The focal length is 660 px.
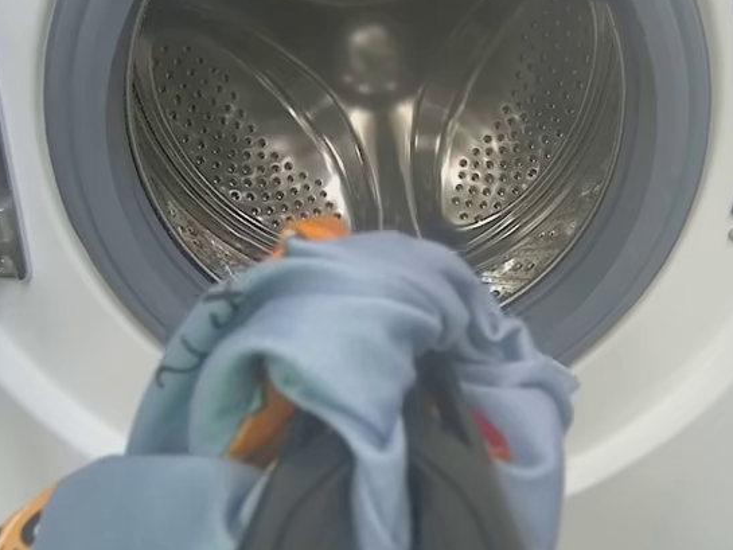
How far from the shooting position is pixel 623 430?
0.41 m

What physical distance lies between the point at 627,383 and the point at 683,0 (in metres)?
0.23

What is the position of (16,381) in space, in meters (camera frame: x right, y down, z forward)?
(-0.193, 0.058, 0.375)

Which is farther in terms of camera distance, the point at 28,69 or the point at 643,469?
the point at 643,469

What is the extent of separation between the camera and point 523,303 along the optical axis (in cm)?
43.1

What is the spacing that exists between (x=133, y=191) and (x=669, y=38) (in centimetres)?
29.2

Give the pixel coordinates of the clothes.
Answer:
(347,322)

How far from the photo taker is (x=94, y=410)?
399 mm

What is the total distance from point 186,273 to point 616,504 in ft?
1.02

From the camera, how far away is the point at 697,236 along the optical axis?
1.168 feet

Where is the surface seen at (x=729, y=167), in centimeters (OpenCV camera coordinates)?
(19.2, -5.7, 33.6)

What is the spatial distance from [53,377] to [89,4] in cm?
21.1

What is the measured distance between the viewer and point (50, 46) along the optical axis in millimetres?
298

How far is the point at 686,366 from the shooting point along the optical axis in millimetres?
395

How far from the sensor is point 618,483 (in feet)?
1.38

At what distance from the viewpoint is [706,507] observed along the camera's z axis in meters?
0.43
